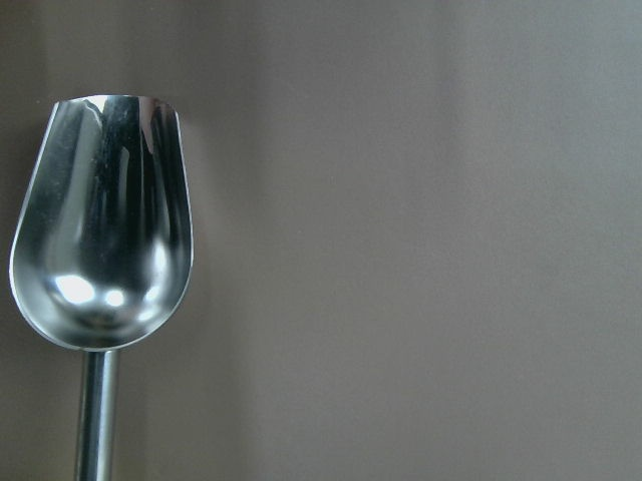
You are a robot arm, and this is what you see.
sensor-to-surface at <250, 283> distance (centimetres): 30
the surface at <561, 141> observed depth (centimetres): 30
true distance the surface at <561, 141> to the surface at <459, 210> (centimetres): 8
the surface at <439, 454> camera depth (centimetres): 31
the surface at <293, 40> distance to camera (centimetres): 29
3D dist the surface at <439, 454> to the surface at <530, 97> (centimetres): 24
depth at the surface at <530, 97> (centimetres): 29
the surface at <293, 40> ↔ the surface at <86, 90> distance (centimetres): 13
